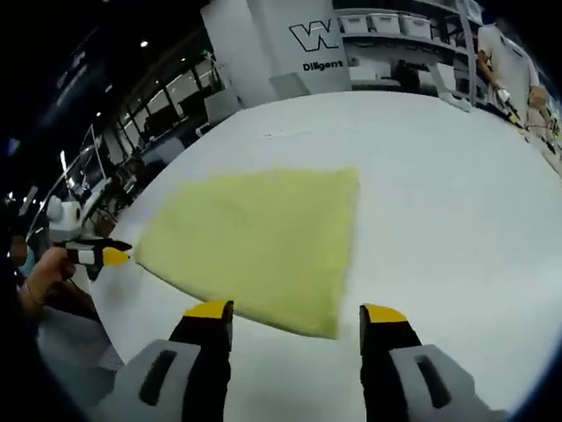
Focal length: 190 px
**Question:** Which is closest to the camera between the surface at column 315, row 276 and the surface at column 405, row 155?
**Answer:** The surface at column 315, row 276.

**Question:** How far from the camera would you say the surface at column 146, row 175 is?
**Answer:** 201.9 centimetres.

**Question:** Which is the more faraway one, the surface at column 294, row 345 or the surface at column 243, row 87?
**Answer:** The surface at column 243, row 87.

